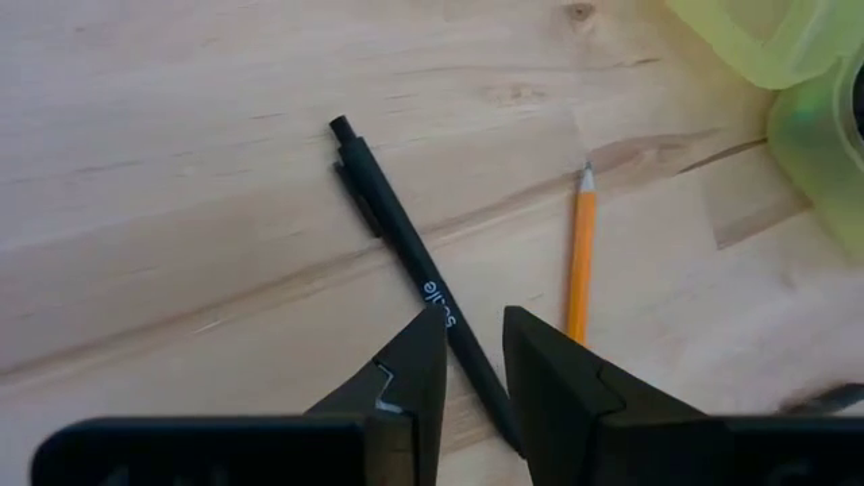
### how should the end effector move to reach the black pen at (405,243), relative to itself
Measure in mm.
left: 21, then up: 3, then forward: 51

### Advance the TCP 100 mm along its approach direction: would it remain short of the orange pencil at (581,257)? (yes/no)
no

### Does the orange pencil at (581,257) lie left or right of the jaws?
right

